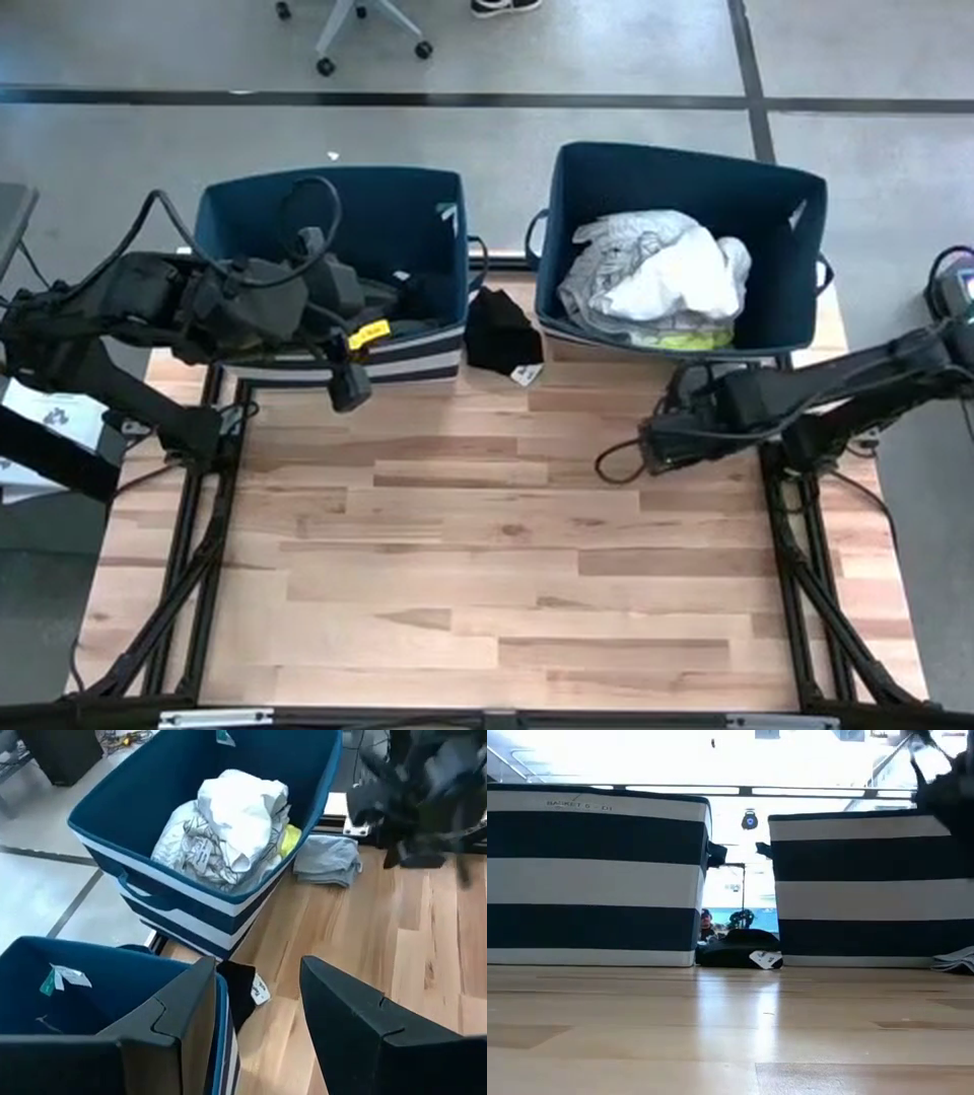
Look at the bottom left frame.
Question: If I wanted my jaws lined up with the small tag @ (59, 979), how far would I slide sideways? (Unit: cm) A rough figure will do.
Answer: left: 23 cm

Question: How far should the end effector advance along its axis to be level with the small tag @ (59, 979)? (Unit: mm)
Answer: 259 mm

